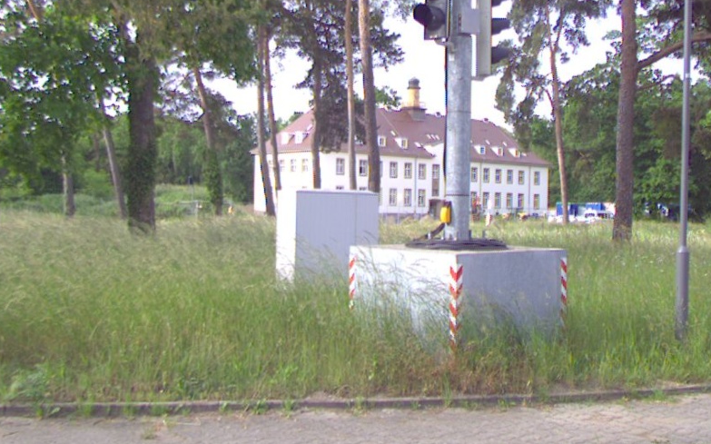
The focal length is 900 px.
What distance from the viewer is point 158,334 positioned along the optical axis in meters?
7.12

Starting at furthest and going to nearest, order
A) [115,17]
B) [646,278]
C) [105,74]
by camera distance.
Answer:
[105,74]
[646,278]
[115,17]

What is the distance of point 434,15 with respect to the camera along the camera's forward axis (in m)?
7.91

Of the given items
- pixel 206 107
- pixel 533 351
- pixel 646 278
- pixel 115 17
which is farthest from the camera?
pixel 206 107

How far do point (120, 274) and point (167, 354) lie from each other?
4.77 ft

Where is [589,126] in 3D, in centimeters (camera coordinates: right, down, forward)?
(1920, -755, 7424)

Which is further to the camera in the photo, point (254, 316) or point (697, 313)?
point (697, 313)

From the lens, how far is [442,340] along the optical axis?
704 centimetres

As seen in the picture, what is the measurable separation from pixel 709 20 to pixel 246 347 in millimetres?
20851

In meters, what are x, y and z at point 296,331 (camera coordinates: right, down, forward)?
(-0.49, 0.87, 7.44)

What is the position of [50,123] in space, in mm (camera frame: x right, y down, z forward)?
(-6257, -1957, 18366)

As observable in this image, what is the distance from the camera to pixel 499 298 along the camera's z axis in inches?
295

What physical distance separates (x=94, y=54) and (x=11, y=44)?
1575mm

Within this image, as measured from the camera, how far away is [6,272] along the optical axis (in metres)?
7.44

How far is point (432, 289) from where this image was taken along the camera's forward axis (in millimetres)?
7055

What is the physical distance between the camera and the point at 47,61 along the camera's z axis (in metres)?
19.9

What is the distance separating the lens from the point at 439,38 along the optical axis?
7.99 m

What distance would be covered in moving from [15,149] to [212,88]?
4165 centimetres

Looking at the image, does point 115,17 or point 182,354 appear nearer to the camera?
point 182,354

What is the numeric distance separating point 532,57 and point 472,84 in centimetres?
6795

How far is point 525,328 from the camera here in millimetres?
7479

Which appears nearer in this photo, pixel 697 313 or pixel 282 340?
pixel 282 340

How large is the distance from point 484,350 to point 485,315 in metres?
0.36
